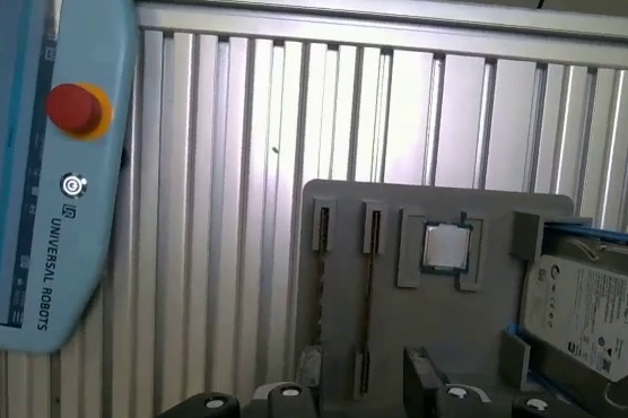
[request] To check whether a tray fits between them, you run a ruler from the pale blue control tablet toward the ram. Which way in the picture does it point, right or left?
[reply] right
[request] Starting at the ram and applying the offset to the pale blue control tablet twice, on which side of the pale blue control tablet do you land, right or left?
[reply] left
